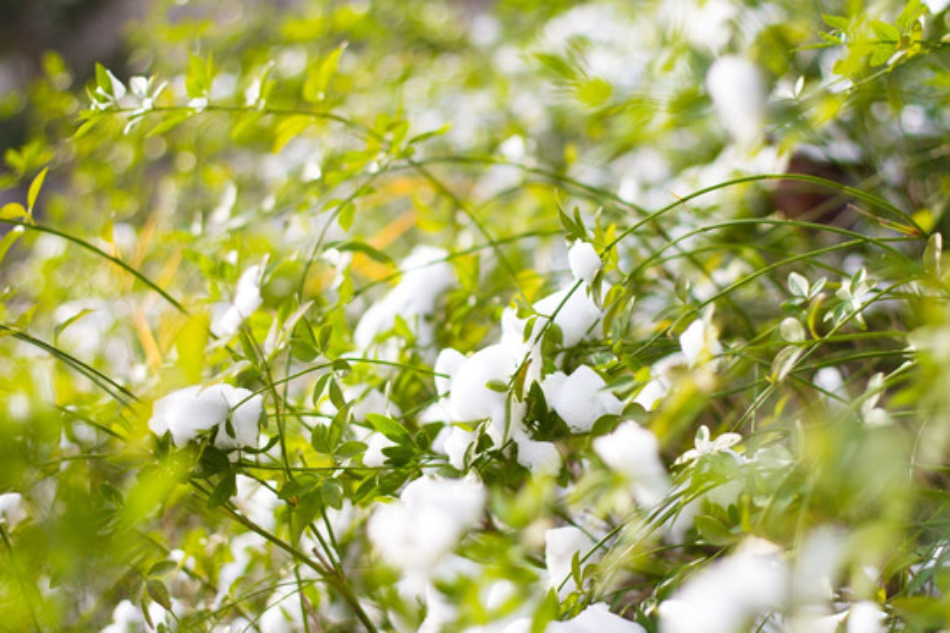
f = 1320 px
1. Measure longest side of the snow @ (208, 415). (in millimeters) Tell me briefly.
Looks like 44 millimetres.
2. How long is the snow clump on leaf @ (424, 523), as best you can tell, in millimeters? Tell me briefly.
39 millimetres.
